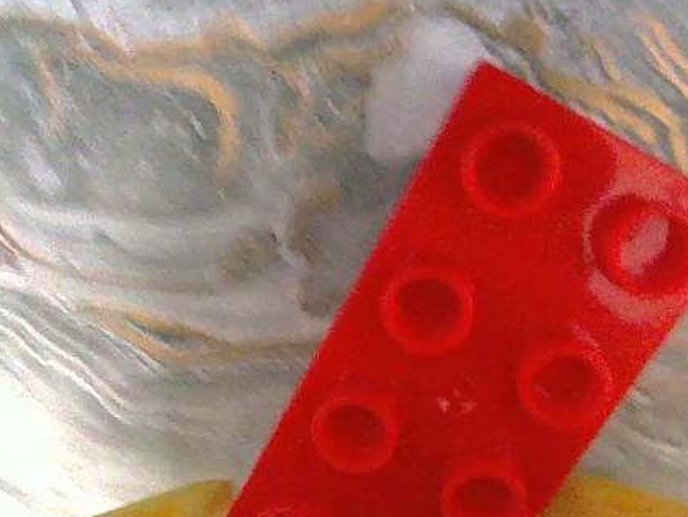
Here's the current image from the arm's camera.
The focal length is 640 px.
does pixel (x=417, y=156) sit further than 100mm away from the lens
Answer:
no
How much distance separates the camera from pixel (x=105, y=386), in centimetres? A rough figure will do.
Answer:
10cm
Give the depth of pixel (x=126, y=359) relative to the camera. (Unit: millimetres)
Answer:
97mm
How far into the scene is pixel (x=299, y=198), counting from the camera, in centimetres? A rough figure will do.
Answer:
9cm
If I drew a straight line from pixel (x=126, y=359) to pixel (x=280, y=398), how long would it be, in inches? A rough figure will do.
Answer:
1in
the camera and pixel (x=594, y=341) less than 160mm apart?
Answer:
yes
